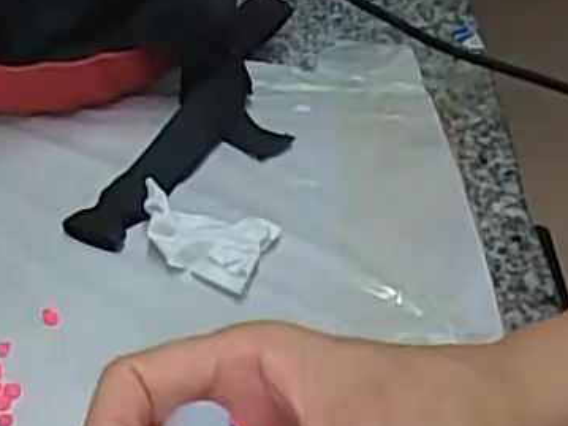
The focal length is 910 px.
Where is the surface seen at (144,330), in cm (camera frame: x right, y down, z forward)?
(-6.1, 5.1, 39.8)

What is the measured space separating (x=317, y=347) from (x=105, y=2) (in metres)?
0.307

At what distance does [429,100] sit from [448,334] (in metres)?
0.199

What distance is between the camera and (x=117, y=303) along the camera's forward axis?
1.336ft

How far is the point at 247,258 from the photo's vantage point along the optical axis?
41.9 centimetres

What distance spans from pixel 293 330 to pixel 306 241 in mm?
174

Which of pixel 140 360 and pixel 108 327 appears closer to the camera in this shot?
pixel 140 360

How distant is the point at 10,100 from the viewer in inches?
20.07

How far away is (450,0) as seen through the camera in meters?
0.696

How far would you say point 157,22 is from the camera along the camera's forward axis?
530mm

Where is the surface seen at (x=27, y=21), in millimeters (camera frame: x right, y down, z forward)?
(-150, -112, 516)

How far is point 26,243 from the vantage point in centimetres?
44.0

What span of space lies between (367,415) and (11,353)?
7.45 inches

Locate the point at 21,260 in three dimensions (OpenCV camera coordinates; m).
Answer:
(-0.126, 0.023, 0.430)

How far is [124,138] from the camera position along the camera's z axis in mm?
515

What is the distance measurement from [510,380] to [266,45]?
387 millimetres

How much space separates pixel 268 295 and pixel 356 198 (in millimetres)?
94

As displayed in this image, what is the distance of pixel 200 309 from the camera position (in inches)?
16.11

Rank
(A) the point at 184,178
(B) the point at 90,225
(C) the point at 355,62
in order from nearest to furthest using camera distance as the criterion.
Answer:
1. (B) the point at 90,225
2. (A) the point at 184,178
3. (C) the point at 355,62

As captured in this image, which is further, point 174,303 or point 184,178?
point 184,178

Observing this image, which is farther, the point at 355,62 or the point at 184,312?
the point at 355,62

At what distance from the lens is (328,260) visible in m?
0.436

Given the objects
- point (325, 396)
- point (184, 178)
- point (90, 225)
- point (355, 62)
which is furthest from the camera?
point (355, 62)
